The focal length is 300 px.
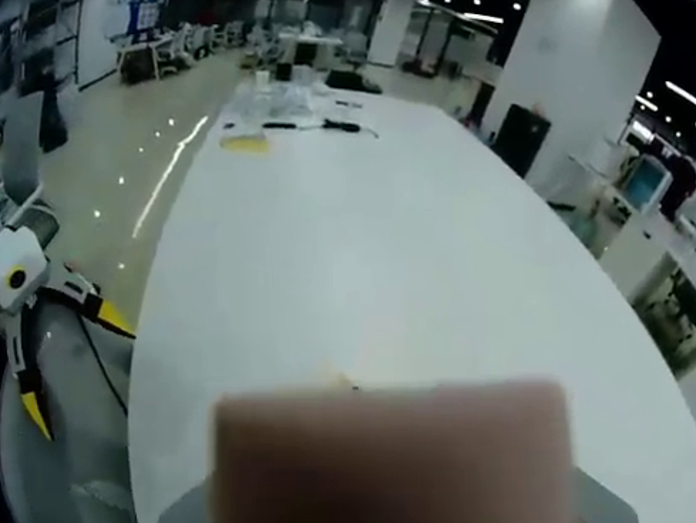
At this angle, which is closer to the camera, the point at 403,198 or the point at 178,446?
the point at 178,446

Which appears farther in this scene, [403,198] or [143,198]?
[143,198]

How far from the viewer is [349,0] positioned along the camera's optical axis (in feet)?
14.493

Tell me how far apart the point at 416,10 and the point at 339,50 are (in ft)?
6.170

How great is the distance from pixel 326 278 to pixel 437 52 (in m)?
6.778

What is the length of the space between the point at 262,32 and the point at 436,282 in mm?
6840

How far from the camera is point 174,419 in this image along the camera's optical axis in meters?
0.302

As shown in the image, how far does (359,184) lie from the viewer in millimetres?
752

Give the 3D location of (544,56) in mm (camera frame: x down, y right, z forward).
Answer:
(-1984, 1772, 1913)

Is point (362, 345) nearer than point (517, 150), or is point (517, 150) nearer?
point (362, 345)

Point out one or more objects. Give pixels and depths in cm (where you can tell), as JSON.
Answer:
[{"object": "long white table", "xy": [402, 235], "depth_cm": 63.4}, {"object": "blurred pinkish block", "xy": [387, 492]}]

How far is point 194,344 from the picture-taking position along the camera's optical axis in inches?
15.11

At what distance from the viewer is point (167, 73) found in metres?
4.188

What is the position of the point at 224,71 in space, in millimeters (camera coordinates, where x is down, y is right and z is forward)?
(-3499, -2488, 4547)

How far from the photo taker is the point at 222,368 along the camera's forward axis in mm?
370

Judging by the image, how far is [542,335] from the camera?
49.1 centimetres

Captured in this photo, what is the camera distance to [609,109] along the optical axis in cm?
181.5

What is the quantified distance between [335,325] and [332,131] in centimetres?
75.5
